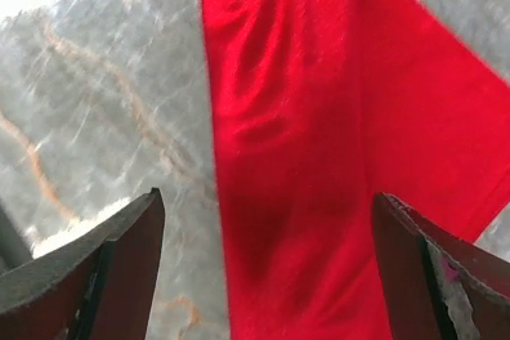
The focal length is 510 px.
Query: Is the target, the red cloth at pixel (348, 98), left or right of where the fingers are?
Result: Right, I think.
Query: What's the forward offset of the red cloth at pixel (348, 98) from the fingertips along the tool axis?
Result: 5 centimeters from the fingertips.
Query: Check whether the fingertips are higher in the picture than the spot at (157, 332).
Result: Yes.
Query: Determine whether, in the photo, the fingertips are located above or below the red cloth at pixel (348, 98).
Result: In the photo, the fingertips are below the red cloth at pixel (348, 98).
